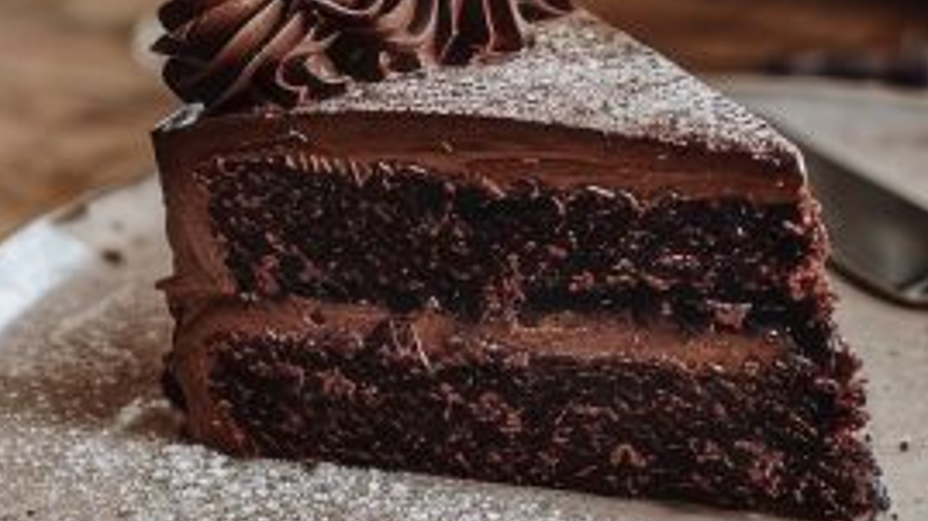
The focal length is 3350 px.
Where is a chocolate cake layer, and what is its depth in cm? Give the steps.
Location: (539, 401)
Endpoints: (174, 360), (857, 436)
Size in the image = sqrt((857 - 174)^2 + (436 - 360)^2) = 687 px
Real size: about 10.9 cm
Depth = focal length * real size / size in the image = 3350 * 10.9 / 687 = 53.2 cm
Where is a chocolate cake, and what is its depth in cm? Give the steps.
Location: (488, 225)
Endpoints: (163, 25), (874, 467)
Size in the image = sqrt((874 - 163)^2 + (467 - 25)^2) = 837 px
Real size: about 13.3 cm
Depth = focal length * real size / size in the image = 3350 * 13.3 / 837 = 53.2 cm
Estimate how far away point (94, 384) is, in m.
0.535
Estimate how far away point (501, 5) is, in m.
0.547
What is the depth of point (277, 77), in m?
0.527
